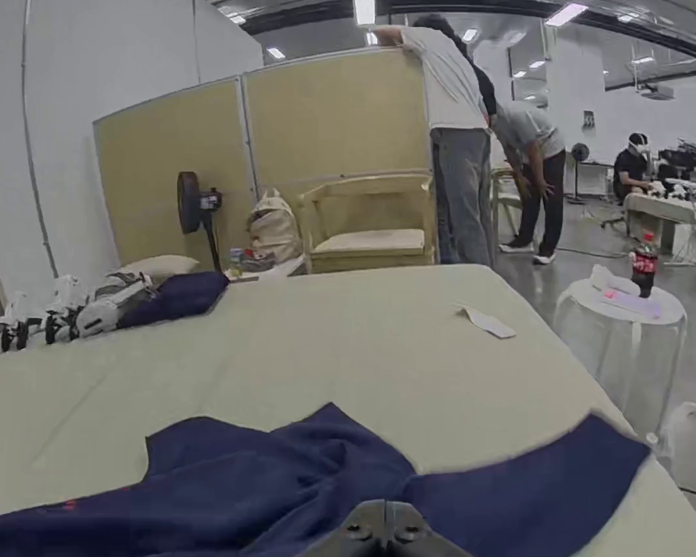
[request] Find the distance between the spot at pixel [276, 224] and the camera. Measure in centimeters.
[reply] 194.9 centimeters.
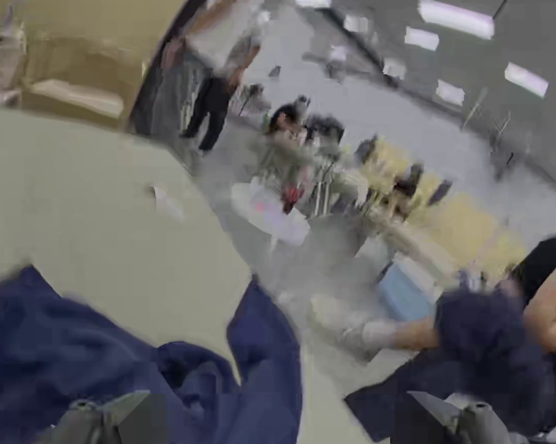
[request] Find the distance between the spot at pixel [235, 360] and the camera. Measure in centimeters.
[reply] 33.4 centimeters.
